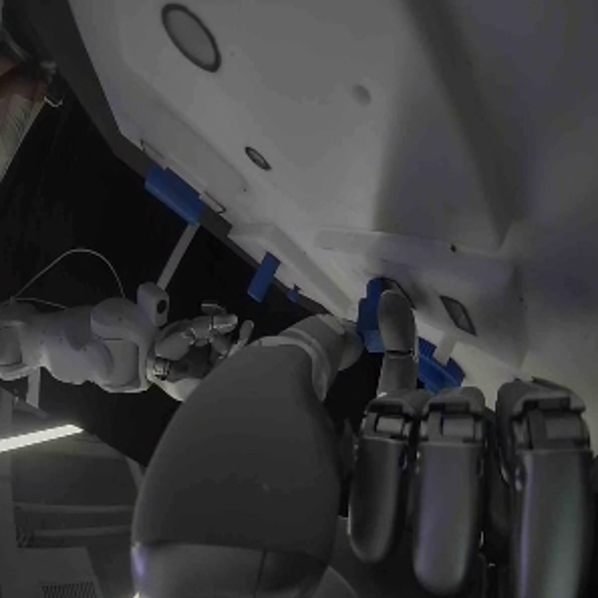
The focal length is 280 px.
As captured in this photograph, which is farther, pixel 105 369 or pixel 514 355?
pixel 105 369

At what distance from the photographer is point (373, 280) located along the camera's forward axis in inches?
5.59

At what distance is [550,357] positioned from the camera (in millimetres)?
79

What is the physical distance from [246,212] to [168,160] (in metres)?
0.093

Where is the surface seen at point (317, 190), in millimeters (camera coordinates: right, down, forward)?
(6, -33, 103)

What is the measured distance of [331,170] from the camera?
84 mm

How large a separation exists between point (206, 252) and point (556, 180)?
1.235m

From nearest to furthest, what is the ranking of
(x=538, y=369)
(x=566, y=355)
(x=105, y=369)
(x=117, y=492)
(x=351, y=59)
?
(x=351, y=59)
(x=566, y=355)
(x=538, y=369)
(x=105, y=369)
(x=117, y=492)

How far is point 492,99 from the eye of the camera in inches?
1.57

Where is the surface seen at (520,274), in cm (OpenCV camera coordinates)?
(6.6, -0.9, 6.6)

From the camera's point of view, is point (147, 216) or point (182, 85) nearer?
point (182, 85)

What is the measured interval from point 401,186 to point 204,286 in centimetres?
120.1

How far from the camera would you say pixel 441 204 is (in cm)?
6.0

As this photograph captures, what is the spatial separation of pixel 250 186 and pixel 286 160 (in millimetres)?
89

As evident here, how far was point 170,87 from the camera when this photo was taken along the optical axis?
0.107 meters

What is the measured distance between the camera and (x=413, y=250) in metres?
0.100

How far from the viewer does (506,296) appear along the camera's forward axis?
0.068m

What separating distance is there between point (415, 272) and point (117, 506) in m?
2.878

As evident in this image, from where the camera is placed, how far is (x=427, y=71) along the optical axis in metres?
0.037

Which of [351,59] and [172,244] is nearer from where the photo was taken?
[351,59]

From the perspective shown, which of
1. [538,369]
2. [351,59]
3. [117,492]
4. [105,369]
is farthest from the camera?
[117,492]

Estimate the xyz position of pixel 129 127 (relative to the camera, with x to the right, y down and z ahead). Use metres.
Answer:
(-0.161, -0.134, 0.223)

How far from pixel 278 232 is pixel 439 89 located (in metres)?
0.188
